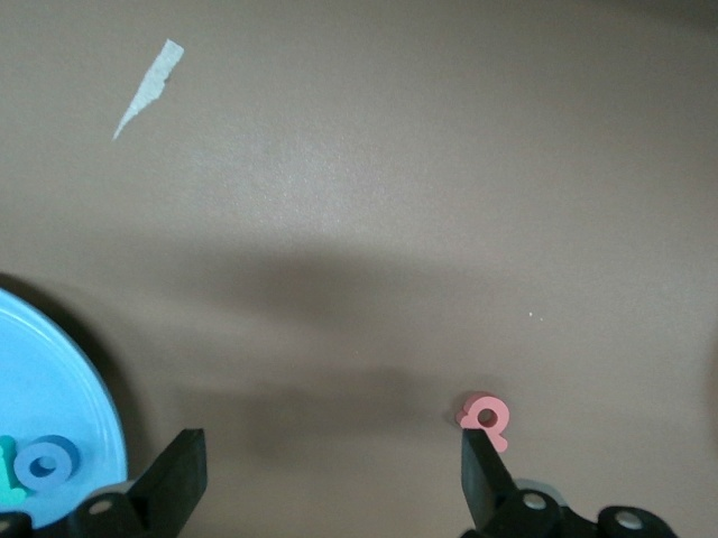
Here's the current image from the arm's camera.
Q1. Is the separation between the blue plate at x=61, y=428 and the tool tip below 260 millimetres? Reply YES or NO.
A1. YES

